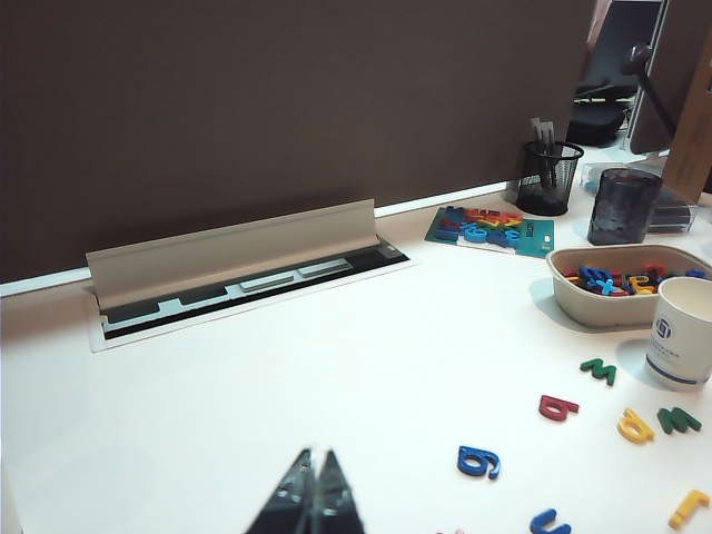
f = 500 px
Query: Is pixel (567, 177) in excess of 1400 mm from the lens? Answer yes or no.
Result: No
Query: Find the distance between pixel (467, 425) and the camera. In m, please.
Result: Somewhere near 0.43 m.
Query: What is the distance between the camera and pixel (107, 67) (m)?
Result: I'd estimate 0.52 m.
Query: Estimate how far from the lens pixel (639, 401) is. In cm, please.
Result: Approximately 45 cm.
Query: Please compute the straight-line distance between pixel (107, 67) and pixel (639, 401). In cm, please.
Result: About 61 cm, straight-line.
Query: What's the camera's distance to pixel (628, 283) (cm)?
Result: 59 cm.
